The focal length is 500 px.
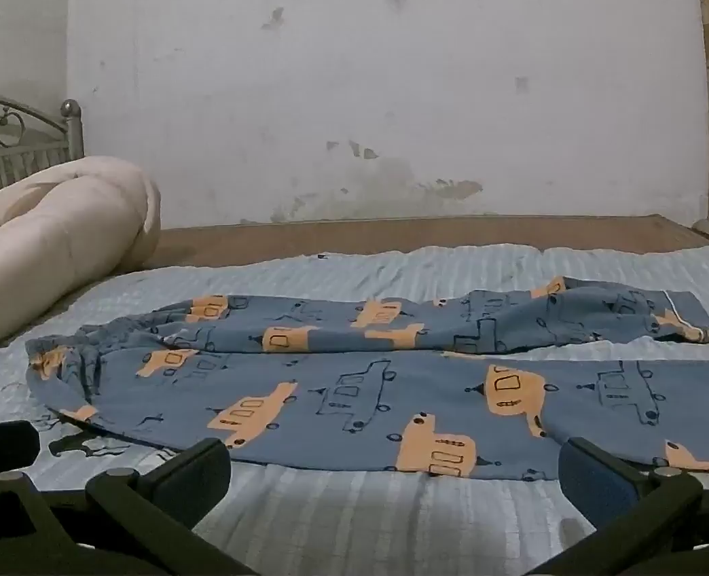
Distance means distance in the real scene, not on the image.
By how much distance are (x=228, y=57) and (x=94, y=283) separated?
108.2cm

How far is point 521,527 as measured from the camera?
198 millimetres

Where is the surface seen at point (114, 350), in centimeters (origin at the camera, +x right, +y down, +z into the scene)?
(-23.1, 5.6, 44.8)

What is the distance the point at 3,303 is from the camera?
57.9 cm

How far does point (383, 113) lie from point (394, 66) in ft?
0.504

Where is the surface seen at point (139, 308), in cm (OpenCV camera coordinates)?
(-30.2, 2.5, 66.9)

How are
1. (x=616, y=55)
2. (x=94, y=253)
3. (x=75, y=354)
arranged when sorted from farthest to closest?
(x=616, y=55)
(x=94, y=253)
(x=75, y=354)

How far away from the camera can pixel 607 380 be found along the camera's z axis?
1.030ft

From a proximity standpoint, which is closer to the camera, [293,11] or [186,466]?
[186,466]

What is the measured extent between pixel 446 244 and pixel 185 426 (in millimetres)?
936

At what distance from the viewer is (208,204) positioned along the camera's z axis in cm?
177.3

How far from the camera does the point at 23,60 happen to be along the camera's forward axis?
4.967ft

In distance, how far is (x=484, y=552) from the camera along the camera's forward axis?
18.5 cm

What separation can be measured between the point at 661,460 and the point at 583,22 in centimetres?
150.5

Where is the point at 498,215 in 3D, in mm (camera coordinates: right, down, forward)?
(440, -227, 1519)

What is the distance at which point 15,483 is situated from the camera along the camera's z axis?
0.073m

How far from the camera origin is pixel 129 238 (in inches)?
39.90

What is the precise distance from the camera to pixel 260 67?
158.7cm

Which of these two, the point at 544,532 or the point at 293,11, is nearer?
the point at 544,532

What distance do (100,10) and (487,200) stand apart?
1.715 meters

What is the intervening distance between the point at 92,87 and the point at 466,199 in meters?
1.544

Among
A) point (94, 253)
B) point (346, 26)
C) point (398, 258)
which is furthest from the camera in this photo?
point (346, 26)

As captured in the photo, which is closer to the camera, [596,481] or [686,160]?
[596,481]
